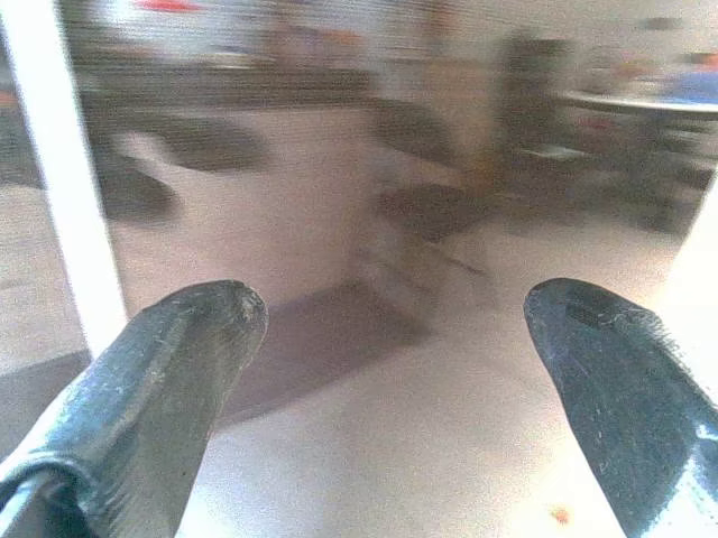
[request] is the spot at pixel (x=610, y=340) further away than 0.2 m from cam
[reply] no
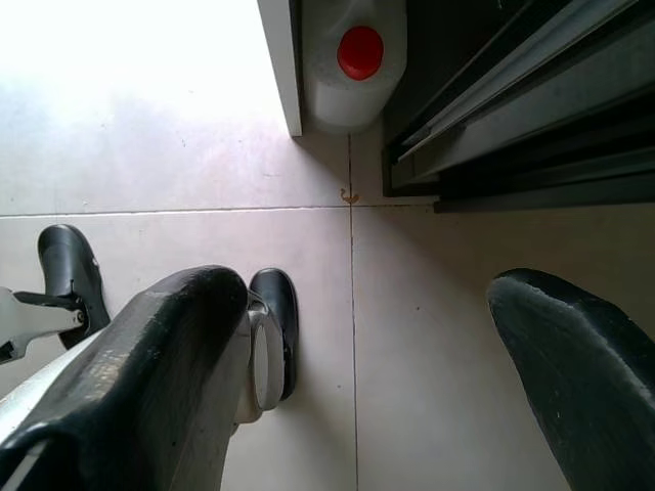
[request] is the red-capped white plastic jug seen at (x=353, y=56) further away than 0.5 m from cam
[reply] no
